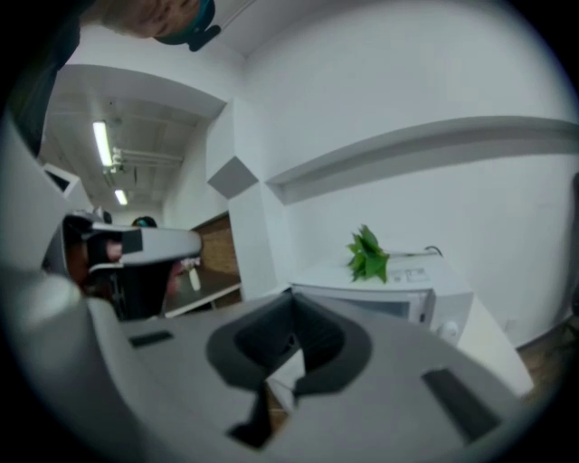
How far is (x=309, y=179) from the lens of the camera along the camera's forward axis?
807 mm

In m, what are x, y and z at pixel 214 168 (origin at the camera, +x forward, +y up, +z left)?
(0.803, 0.405, 0.515)

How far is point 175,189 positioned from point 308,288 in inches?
147.51

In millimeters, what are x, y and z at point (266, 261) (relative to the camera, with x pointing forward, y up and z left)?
(806, -201, 152)

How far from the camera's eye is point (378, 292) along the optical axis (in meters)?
0.237

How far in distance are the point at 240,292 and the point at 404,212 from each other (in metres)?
1.567

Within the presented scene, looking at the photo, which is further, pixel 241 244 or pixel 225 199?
pixel 225 199

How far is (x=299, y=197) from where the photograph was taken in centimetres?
86.1

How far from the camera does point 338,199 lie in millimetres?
715

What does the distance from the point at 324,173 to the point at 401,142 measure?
435mm

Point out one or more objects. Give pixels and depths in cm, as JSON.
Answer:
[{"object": "microwave", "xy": [398, 294], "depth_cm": 21.3}]

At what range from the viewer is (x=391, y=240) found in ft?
1.886

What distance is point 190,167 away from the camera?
1823 millimetres

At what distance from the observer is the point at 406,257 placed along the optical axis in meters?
0.308

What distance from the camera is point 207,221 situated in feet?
4.803

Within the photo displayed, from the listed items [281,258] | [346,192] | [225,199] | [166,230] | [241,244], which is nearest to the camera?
[166,230]

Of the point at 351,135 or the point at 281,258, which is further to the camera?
the point at 281,258

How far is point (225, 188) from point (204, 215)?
2.655 ft
